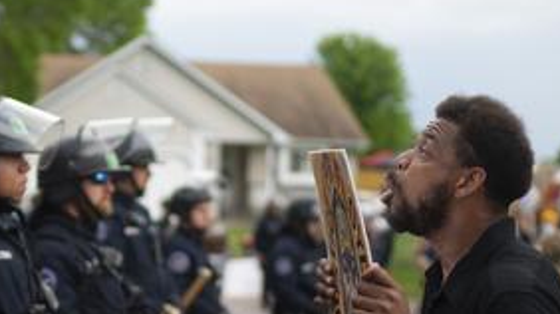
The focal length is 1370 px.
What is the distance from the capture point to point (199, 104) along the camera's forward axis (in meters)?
57.5

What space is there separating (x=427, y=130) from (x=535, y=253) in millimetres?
526

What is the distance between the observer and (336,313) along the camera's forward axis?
4272 millimetres

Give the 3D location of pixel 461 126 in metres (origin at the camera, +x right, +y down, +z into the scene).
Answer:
(0.57, -0.10, 4.39)

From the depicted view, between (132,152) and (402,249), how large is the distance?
45208 millimetres

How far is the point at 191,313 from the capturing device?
12.2 metres

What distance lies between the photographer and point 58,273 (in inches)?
315

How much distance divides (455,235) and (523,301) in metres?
0.49

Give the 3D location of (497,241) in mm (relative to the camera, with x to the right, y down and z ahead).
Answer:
(654, 256, 4231)

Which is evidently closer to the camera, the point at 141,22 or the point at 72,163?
the point at 72,163

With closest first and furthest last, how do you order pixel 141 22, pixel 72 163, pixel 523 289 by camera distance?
pixel 523 289, pixel 72 163, pixel 141 22

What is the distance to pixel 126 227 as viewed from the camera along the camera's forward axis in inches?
428

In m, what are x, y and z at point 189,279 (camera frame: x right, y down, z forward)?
(-0.83, 1.12, 12.56)

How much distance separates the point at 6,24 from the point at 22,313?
24549 mm

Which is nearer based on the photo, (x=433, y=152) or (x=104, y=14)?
(x=433, y=152)

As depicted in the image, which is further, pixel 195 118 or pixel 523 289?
pixel 195 118

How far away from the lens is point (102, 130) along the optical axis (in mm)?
10158

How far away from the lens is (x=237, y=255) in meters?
48.8

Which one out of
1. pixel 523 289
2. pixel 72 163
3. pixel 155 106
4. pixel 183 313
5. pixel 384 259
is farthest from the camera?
pixel 155 106

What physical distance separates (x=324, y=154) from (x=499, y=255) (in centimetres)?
62

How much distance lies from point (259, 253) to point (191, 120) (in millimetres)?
32905

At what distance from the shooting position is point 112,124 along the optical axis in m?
10.6

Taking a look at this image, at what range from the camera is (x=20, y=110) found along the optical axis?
264 inches
